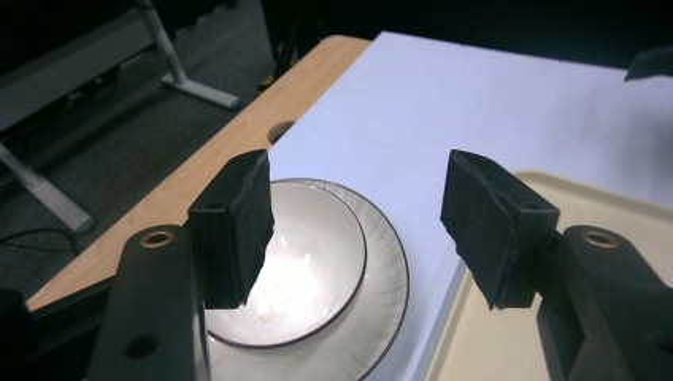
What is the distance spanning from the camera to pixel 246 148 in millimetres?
427

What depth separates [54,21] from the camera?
4.558 feet

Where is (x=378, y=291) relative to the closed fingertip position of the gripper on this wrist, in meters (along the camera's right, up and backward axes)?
(0.026, -0.079, -0.148)

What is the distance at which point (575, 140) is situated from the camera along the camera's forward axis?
0.354 m

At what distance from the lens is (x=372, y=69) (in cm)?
47.6

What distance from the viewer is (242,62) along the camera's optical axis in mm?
1863

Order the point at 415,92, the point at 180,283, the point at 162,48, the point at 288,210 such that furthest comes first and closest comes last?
1. the point at 162,48
2. the point at 415,92
3. the point at 288,210
4. the point at 180,283

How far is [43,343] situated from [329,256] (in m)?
0.212

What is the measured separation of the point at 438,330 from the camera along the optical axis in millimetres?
248

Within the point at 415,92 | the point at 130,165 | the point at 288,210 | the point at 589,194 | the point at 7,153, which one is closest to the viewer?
the point at 288,210

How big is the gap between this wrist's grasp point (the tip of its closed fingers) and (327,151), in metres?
0.274

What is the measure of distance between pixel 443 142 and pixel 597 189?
14.4 cm

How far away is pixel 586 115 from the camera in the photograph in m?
0.375

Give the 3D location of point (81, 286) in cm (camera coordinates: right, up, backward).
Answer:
(-24.2, -9.1, -32.5)

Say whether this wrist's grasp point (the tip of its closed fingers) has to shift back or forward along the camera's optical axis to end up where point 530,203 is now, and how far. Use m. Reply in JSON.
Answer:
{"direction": "back", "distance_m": 0.033}

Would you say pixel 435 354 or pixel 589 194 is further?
pixel 589 194

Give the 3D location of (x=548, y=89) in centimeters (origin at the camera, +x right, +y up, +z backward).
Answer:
(25.3, 12.1, -40.9)

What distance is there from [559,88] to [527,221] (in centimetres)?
42.5

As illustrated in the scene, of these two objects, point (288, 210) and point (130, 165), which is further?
point (130, 165)

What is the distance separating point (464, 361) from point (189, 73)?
197.2 centimetres

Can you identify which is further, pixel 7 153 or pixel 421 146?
pixel 7 153

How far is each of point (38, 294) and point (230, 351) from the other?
0.226 metres

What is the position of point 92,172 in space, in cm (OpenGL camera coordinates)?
(-100.6, 7.7, -141.1)

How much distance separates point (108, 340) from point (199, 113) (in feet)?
5.636

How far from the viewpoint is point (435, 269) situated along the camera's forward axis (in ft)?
0.911

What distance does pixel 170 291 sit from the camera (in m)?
0.060

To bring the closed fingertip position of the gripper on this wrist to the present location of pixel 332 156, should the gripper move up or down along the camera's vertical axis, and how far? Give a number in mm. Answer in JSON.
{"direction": "up", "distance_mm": 32}
